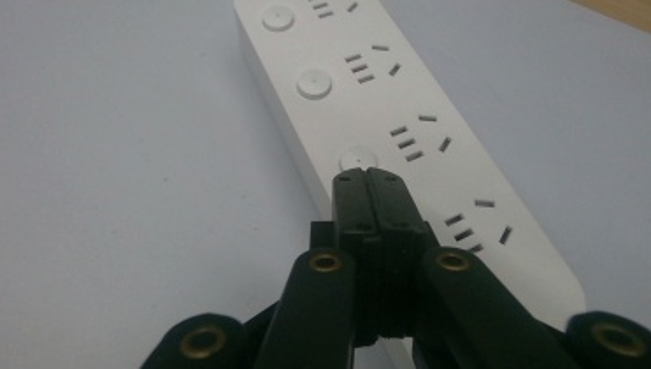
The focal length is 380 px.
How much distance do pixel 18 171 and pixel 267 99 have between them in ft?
0.398

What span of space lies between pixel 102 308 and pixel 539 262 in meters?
0.169

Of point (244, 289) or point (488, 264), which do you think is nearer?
point (488, 264)

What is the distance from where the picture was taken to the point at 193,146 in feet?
0.606

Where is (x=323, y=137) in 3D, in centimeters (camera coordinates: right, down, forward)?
(-0.1, -1.9, 15.3)

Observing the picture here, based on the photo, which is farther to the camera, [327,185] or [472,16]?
[472,16]

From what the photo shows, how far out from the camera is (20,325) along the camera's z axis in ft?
0.493

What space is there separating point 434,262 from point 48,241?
168 mm

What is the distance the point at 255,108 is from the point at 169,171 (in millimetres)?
53

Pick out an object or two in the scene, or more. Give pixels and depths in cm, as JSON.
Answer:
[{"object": "strip", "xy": [372, 108], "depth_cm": 16.0}]

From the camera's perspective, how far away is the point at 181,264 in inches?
6.40

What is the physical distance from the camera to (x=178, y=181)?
0.177 metres

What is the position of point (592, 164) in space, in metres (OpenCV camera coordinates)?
(0.133, -0.010, 0.190)

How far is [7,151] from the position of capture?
180 mm

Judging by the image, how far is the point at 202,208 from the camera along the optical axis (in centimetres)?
17.3

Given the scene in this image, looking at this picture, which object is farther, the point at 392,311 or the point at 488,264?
the point at 488,264

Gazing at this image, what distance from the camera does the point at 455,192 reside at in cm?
14.6

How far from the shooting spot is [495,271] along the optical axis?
0.440ft
